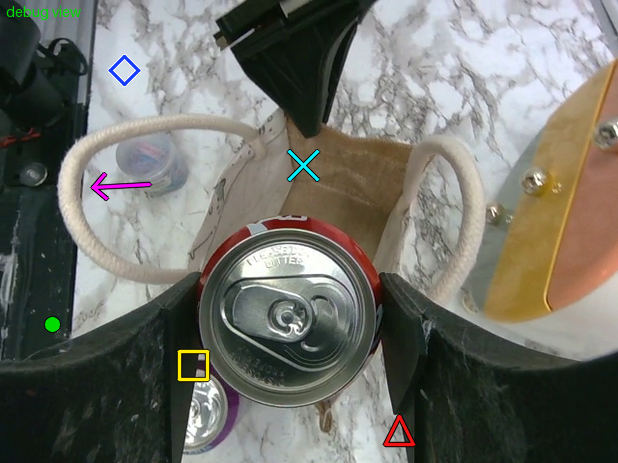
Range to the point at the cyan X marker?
38.3 cm
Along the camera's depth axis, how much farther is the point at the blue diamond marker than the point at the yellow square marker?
36.7 cm
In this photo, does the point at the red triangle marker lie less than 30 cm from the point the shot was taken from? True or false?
false
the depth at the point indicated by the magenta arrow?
44.0 cm
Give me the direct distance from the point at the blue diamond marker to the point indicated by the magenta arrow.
16.7 cm
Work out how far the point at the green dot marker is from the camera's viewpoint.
39.2 cm
